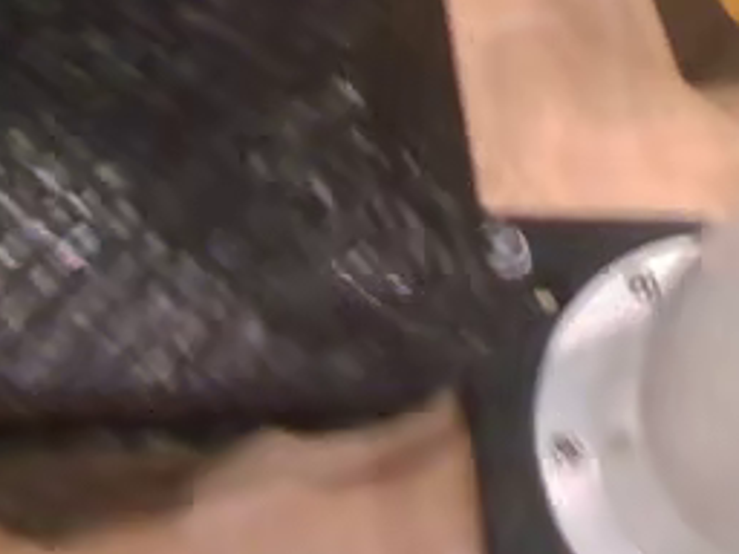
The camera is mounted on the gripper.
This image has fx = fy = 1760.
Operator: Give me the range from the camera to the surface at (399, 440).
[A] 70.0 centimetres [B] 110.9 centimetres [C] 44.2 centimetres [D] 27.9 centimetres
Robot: [C]
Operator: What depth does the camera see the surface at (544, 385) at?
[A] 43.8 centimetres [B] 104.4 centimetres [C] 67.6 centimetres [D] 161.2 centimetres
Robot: [A]
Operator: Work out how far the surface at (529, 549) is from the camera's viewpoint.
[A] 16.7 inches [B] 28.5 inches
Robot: [A]
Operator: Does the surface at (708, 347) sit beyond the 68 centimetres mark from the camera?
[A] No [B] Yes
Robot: [A]
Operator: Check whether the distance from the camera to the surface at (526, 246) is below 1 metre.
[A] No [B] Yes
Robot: [B]
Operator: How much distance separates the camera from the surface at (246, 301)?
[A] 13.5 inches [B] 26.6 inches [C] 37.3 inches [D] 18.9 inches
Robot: [A]
